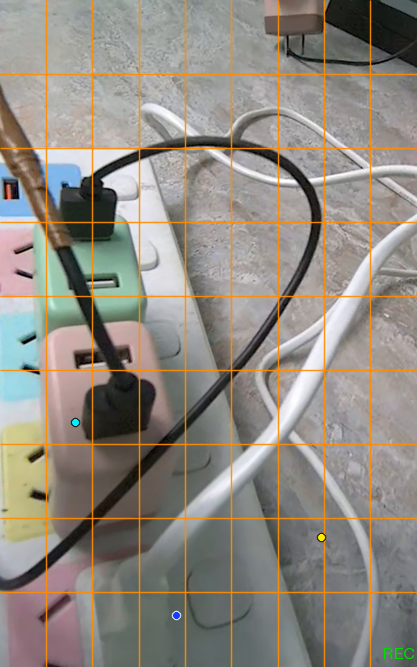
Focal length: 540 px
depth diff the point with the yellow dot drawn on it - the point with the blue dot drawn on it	0.044 m
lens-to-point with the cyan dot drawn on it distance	0.129 m
